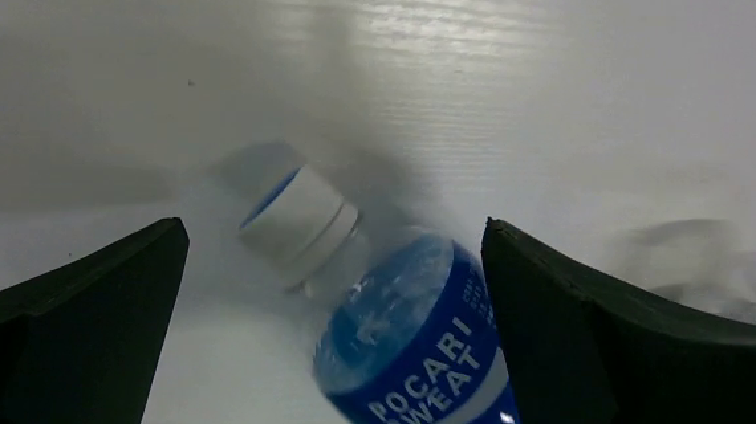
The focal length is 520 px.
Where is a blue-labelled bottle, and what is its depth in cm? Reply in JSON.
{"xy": [407, 359], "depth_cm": 13.4}
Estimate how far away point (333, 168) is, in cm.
16.6
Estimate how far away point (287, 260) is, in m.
0.174
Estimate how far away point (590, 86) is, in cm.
17.5
